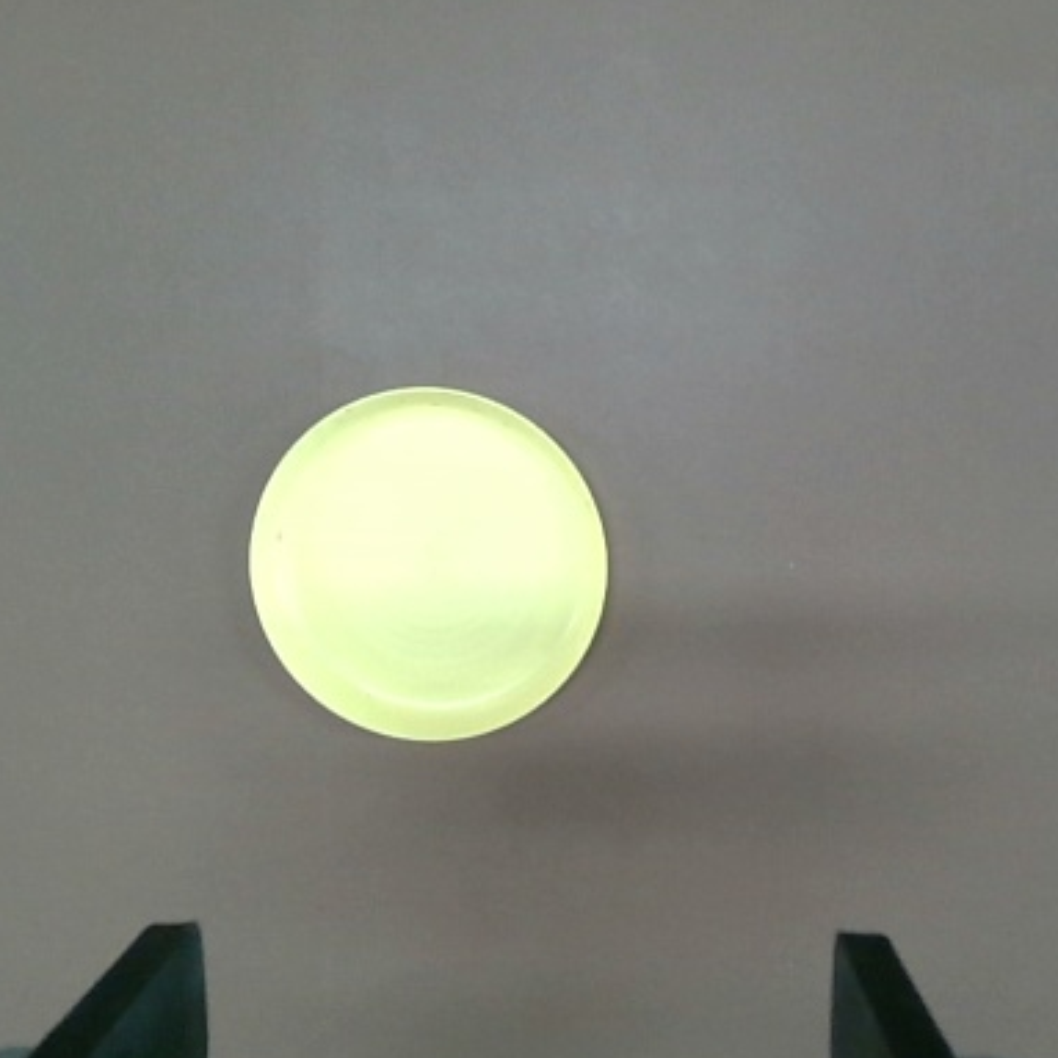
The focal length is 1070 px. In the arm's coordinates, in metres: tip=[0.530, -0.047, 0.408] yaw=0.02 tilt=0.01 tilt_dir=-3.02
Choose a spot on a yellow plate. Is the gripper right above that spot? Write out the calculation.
Yellow plate: at (429, 559)
Going straight down, the gripper lands at: (579, 588)
Offset right in the picture ≈ -0.080 m
Offset up in the picture ≈ 0.016 m
Picture right, in the arm's axes = (cos(yaw), sin(yaw)) = (cos(0.02), sin(0.02)) = (1.000, 0.020)
Picture up, in the arm's axes = (-sin(yaw), cos(yaw)) = (-0.020, 1.000)
Move = offset right × picture right + offset up × picture up = -0.080 × (1.000, 0.020) + 0.016 × (-0.020, 1.000) = (-0.080, 0.014) m
New position = tip + move = (0.530, -0.047) + (-0.080, 0.014) = (0.450, -0.033) m
Length of the move = √((-0.080)² + 0.014²) = 0.081 m
Lined up (within 0.02 m)? 0.081 ≥ 0.02, so no
